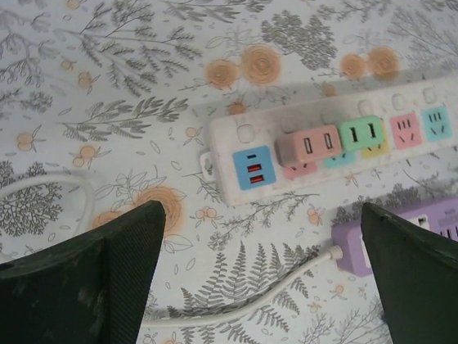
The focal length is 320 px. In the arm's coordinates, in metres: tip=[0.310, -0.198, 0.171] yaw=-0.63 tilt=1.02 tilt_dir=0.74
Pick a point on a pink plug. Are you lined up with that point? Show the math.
Pink plug: pixel (308, 146)
Where the gripper would land if it went straight down: (211, 206)
Gap right in the image ≈ 0.065 m
Gap up in the image ≈ 0.047 m
Image right, in the arm's axes = (cos(yaw), sin(yaw)) = (cos(-0.63), sin(-0.63)) = (0.808, -0.589)
Image up, in the arm's axes = (-sin(yaw), cos(yaw)) = (0.589, 0.808)
Move = gap right * image right + gap up * image up = 0.065 * (0.808, -0.589) + 0.047 * (0.589, 0.808) = (0.080, 0.000) m
Target = tip + move = (0.310, -0.198) + (0.080, 0.000) = (0.390, -0.198) m
Distance to move = sqrt(0.080^2 + 0.000^2) = 0.080 m
Lined up (within 0.02 m)? 0.080 >= 0.02, so no
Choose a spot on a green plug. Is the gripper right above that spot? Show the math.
Green plug: pixel (361, 133)
Where the gripper would land if it went straight down: (211, 206)
Gap right in the image ≈ 0.111 m
Gap up in the image ≈ 0.059 m
Image right, in the arm's axes = (cos(yaw), sin(yaw)) = (cos(-0.63), sin(-0.63)) = (0.808, -0.589)
Image up, in the arm's axes = (-sin(yaw), cos(yaw)) = (0.589, 0.808)
Move = gap right * image right + gap up * image up = 0.111 * (0.808, -0.589) + 0.059 * (0.589, 0.808) = (0.124, -0.018) m
Target = tip + move = (0.310, -0.198) + (0.124, -0.018) = (0.434, -0.216) m
Distance to move = sqrt(0.124^2 + (-0.018)^2) = 0.125 m
Lined up (within 0.02 m)? 0.125 >= 0.02, so no
